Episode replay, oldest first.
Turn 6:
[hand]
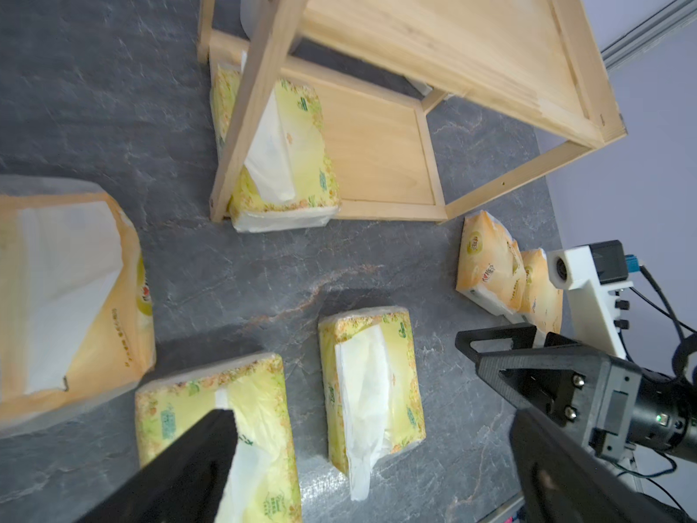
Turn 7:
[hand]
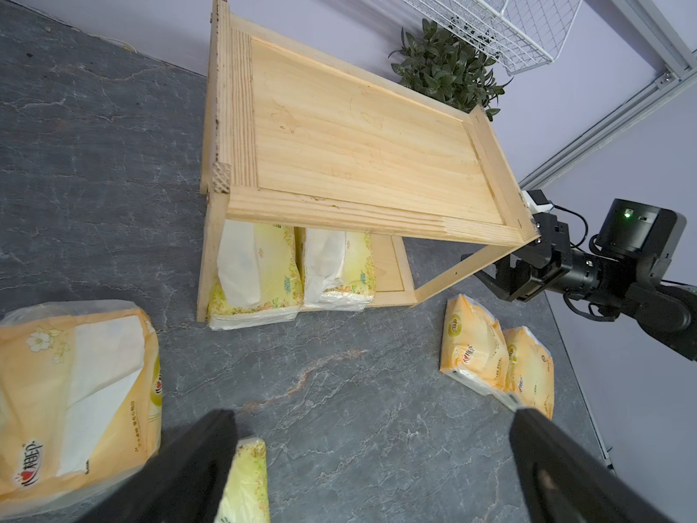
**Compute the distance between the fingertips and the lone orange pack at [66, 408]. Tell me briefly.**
Something like 28.1 cm.

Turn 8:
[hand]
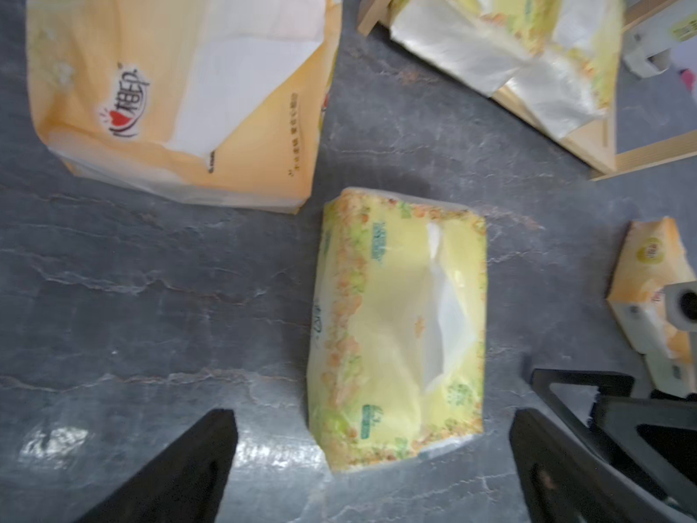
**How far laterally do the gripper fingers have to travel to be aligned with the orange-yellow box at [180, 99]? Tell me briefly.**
Best guess: 7.5 cm left.

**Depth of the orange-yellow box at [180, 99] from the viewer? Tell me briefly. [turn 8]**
11.8 cm or so.

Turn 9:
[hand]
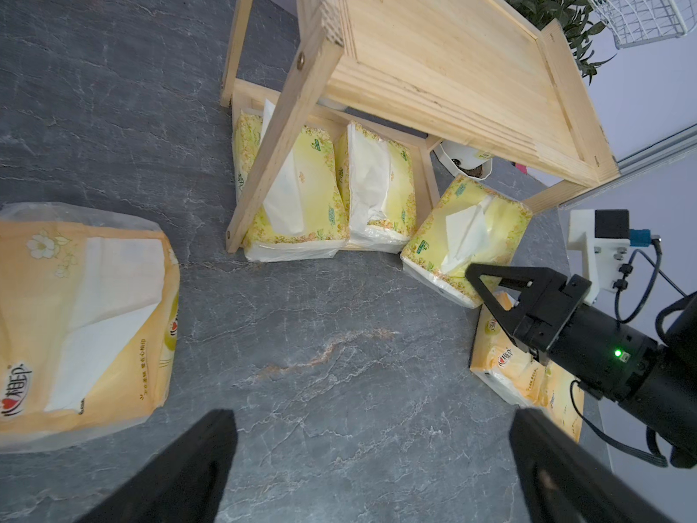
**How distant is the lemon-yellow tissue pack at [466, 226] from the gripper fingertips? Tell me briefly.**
approx 26.0 cm

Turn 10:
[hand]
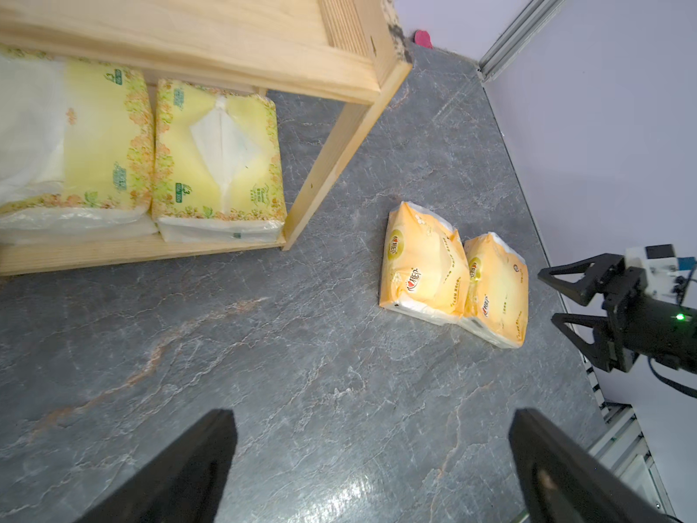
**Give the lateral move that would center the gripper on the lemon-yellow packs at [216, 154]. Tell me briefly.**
My estimate is 12.2 cm left.

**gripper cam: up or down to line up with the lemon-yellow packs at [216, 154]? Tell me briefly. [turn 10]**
Up, toward the lemon-yellow packs at [216, 154].

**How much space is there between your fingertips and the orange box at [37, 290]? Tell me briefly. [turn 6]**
My estimate: 22.3 cm.

